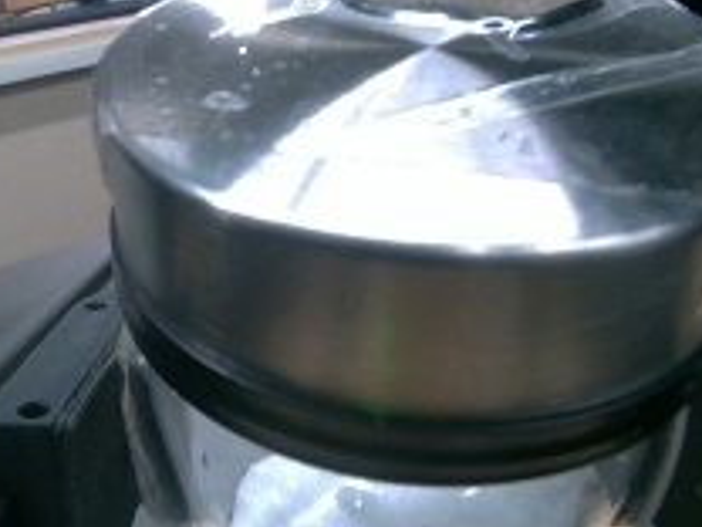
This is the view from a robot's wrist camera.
how far away is the spot at (86,55) from the camera in this shot
Measure in millimetres. Leave out the unit.
1395

Depth reading at the spot at (18,494)? Measure in millimetres. Leave out the unit.
68

If you measured straight from the spot at (386,288) to the spot at (18,494) with a ruler, what would you get? Measure in millimetres. Leave out the unit.
44

